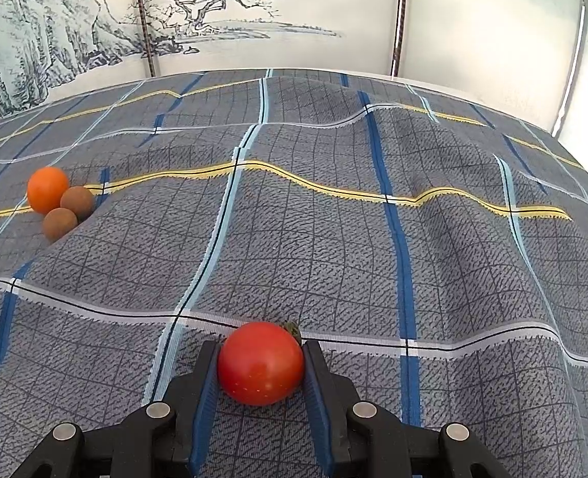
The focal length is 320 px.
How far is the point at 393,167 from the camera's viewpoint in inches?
9.23

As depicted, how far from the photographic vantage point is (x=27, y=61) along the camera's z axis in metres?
0.445

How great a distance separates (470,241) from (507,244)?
26 millimetres

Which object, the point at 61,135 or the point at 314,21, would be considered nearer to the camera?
the point at 61,135

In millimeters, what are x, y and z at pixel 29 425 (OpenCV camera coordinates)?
(-117, 82, 85)

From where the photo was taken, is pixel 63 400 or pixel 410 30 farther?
pixel 410 30

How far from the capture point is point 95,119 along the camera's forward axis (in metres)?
0.321

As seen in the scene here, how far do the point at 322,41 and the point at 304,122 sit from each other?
35.5cm

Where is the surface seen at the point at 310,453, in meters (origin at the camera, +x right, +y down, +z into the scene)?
(0.008, 0.079, 0.098)

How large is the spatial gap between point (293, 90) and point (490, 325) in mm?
296

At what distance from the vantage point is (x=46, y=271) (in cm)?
12.9

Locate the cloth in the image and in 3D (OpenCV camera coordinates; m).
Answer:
[360, 239], at (0.038, 0.000, 0.178)

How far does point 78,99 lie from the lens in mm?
406

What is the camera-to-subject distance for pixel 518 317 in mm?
117

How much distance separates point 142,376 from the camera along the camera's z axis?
0.372ft

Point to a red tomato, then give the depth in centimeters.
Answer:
[260, 362], 9.8 centimeters

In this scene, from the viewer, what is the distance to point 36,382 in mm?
100

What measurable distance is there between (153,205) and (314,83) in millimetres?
224

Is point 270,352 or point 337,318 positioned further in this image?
point 337,318
